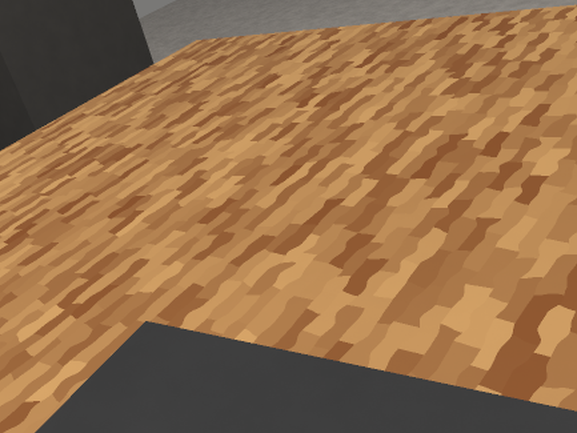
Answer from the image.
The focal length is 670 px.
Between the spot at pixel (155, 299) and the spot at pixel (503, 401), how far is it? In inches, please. That's roughly 8.0 inches.
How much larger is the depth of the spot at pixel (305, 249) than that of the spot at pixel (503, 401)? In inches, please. The spot at pixel (305, 249) is farther by 5.3 inches.
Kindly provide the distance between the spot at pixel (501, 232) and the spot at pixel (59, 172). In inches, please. That's roughly 16.6 inches.
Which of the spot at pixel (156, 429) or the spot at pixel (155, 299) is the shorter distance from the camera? That would be the spot at pixel (156, 429).
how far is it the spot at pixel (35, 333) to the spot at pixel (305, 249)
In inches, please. approx 6.7 inches
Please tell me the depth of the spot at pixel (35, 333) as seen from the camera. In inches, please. Approximately 15.2 inches.
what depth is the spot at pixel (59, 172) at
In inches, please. Approximately 24.6 inches.
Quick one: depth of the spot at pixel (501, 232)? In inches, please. Depth: 14.5 inches.
